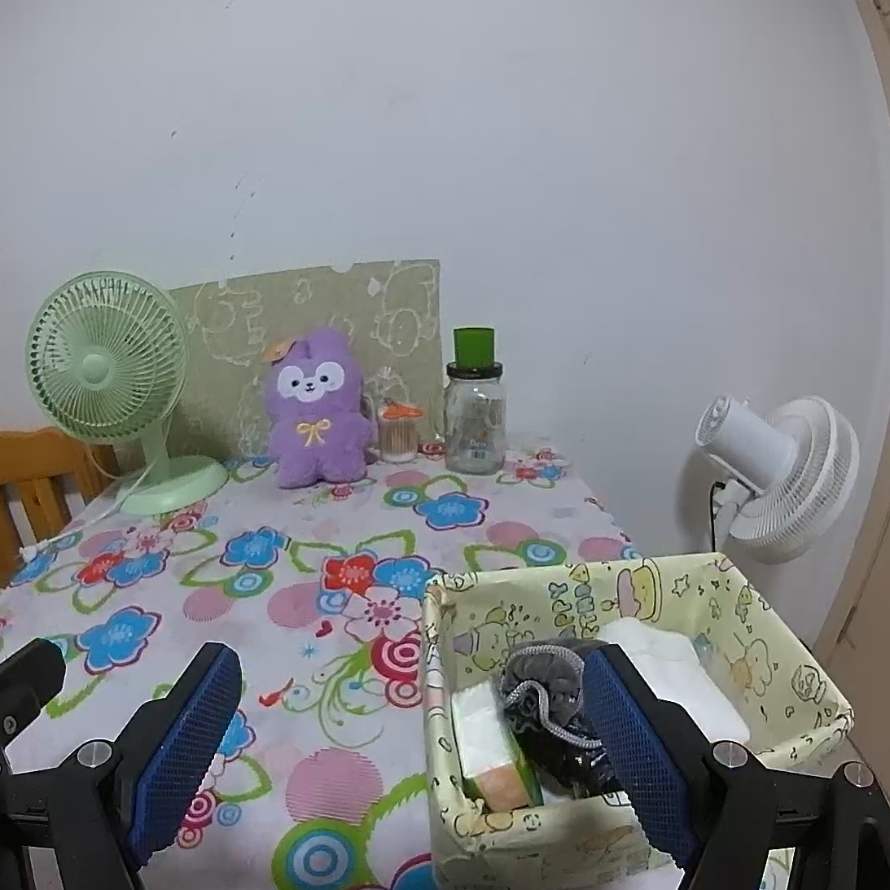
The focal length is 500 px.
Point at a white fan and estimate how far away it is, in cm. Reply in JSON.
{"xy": [791, 463], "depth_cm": 59.6}
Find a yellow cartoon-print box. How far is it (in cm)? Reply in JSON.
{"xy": [796, 713], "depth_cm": 18.3}
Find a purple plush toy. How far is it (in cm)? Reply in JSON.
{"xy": [322, 434], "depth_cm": 62.3}
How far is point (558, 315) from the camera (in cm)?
69.5
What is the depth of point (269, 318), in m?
0.68
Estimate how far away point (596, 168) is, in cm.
58.7
